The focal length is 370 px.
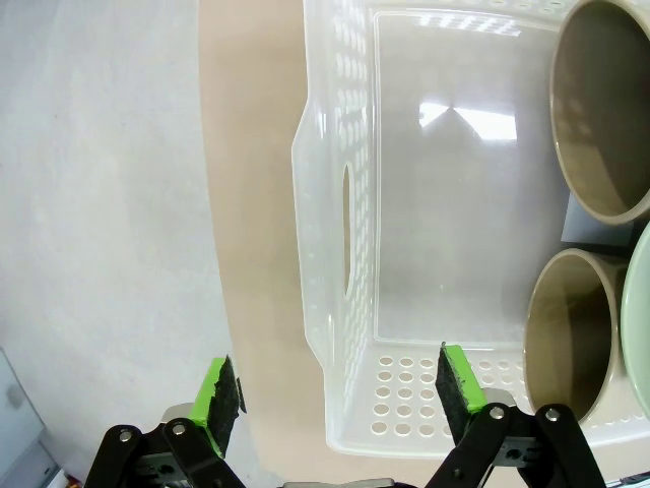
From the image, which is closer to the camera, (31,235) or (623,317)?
(623,317)

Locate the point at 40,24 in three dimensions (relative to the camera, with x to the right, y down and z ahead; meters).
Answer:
(-0.986, -0.808, 0.852)

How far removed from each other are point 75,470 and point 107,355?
1.610 metres

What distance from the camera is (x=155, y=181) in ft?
3.367

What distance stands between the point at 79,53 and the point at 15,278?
41.30 inches

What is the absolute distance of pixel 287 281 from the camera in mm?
249

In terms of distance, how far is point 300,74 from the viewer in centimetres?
19.9

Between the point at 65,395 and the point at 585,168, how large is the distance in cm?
221.0

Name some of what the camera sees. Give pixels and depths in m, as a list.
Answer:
- basket floor [447,203]: 0.214 m

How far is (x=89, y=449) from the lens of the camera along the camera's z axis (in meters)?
1.760

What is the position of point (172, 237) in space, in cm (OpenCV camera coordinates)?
(-45.2, -4.5, 109.1)

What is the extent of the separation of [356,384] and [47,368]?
196.6 centimetres

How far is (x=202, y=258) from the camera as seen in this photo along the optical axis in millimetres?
1107

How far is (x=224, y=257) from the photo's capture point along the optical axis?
248 mm

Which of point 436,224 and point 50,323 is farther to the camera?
point 50,323

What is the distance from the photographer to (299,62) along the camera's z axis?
0.645 feet

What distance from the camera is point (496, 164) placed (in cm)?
19.9

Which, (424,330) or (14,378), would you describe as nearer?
(424,330)
